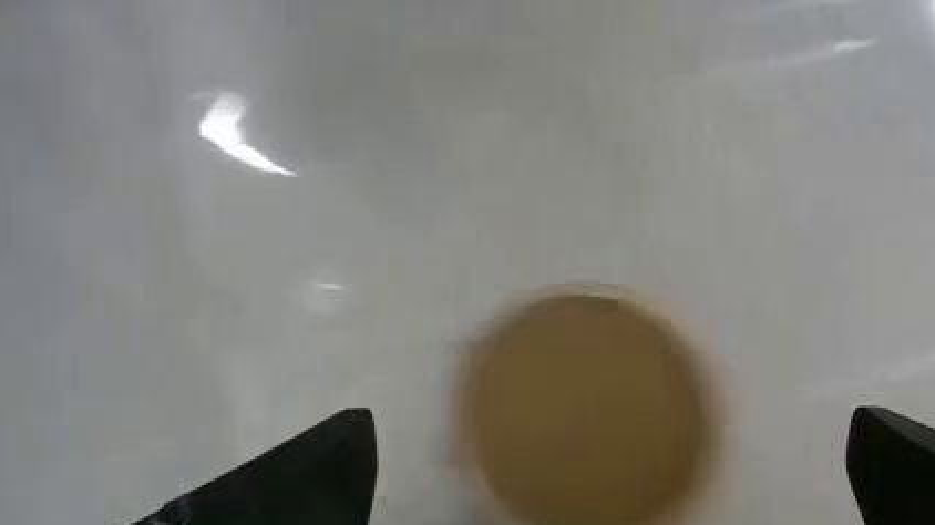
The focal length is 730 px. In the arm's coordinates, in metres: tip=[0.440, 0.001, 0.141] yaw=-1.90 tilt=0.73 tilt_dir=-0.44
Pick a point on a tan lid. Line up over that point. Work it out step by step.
Tan lid: pixel (586, 415)
Where the gripper would land: (597, 486)
Gap right in the image ≈ -0.002 m
Gap up in the image ≈ 0.015 m
Image right, in the arm's axes = (cos(yaw), sin(yaw)) = (cos(-1.90), sin(-1.90)) = (-0.323, -0.946)
Image up, in the arm's axes = (-sin(yaw), cos(yaw)) = (0.946, -0.323)
Move = gap right * image right + gap up * image up = -0.002 * (-0.323, -0.946) + 0.015 * (0.946, -0.323) = (0.015, -0.003) m
New position = tip + move = (0.440, 0.001) + (0.015, -0.003) = (0.455, -0.002) m
Length of the move = sqrt(0.015^2 + (-0.003)^2) = 0.015 m
Lined up already (within 0.02 m)? 0.015 < 0.02, so yes
